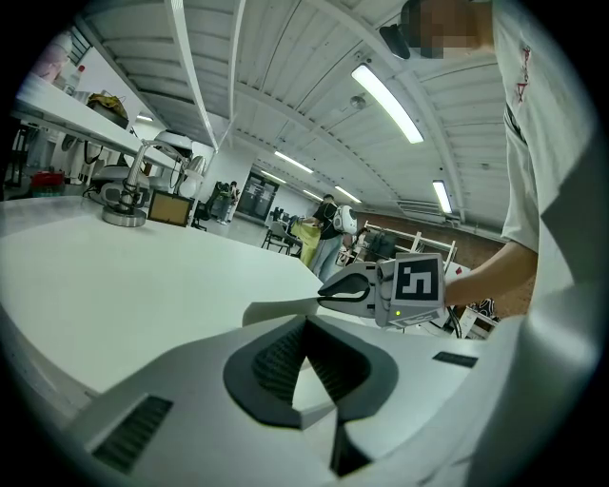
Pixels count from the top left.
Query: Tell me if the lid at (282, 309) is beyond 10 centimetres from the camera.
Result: yep
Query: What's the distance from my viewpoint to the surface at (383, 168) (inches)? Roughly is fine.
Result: 116
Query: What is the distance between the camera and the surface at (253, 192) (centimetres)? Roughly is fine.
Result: 447
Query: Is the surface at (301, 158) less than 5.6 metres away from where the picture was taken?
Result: yep
